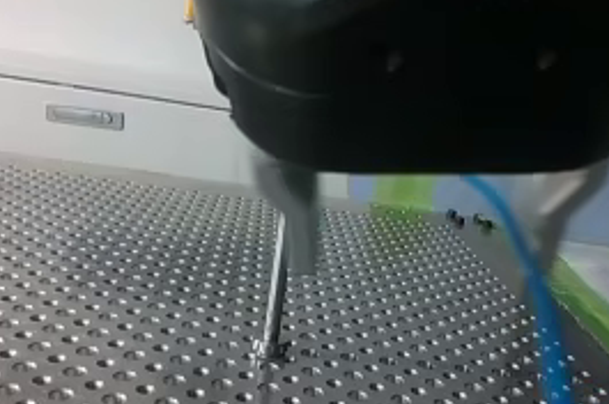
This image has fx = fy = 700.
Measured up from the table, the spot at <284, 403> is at 0mm.
